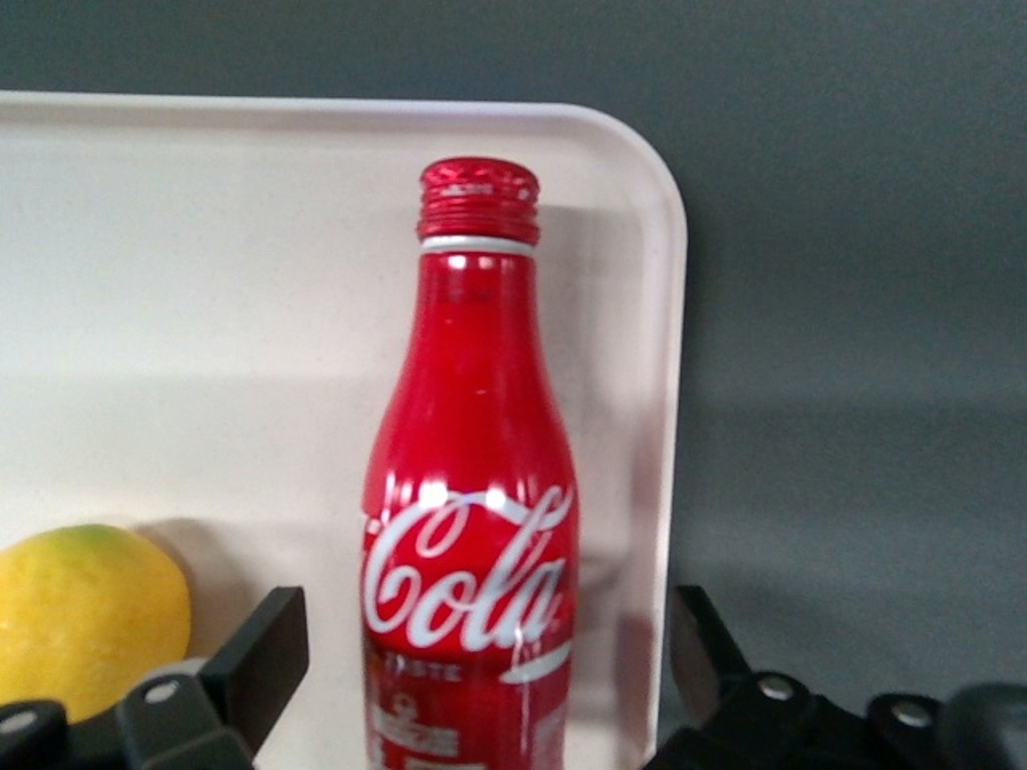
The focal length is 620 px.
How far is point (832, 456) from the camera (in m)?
0.17
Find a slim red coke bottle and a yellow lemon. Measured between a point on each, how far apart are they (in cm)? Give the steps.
Slim red coke bottle: at (469, 576), depth ≈ 12.6 cm
Yellow lemon: at (93, 600), depth ≈ 14.7 cm
Gap in the image plane ≈ 9.3 cm
Depth gap = 14.7 - 12.6 = 2.1 cm
Total distance = √(gap in the image plane² + depth gap²) = √(9.3² + 2.1²) = 9.5 cm
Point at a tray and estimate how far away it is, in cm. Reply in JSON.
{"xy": [209, 255], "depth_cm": 17.9}
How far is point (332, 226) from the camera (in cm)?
17.7
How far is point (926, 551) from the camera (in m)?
0.17
